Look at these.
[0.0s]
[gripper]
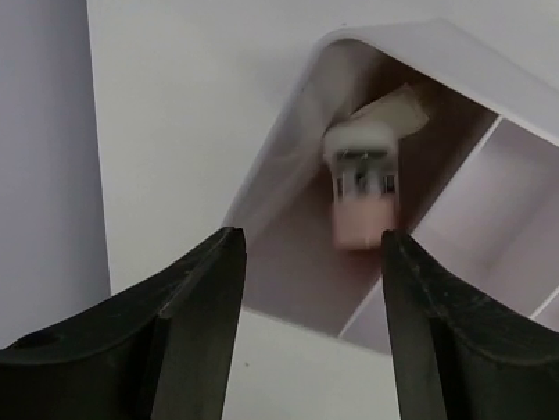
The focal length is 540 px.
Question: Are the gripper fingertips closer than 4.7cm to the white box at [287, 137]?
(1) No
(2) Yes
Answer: (2) Yes

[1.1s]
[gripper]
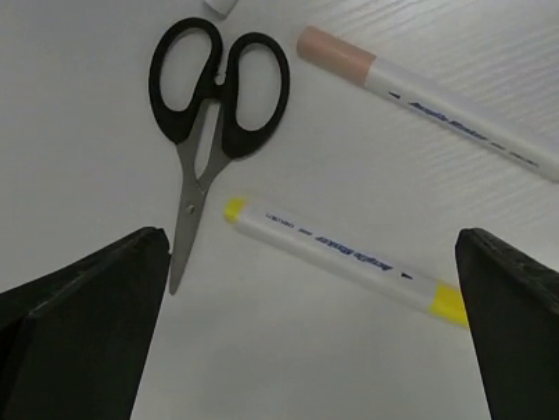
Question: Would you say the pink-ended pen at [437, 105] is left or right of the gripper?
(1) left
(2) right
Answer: (2) right

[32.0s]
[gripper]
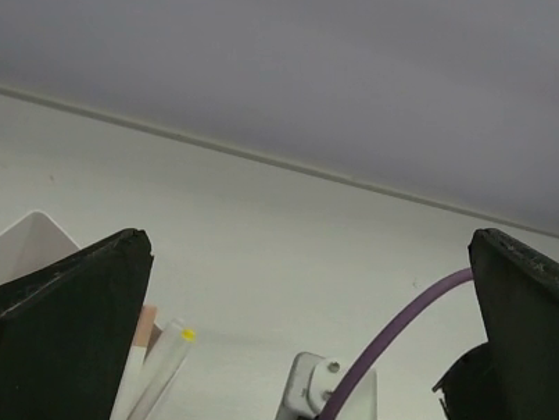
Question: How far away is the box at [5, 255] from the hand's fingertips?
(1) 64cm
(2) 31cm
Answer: (2) 31cm

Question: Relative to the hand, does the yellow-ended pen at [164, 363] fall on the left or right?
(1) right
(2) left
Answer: (2) left

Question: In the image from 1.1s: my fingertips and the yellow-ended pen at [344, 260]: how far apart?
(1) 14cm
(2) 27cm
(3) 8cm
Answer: (3) 8cm

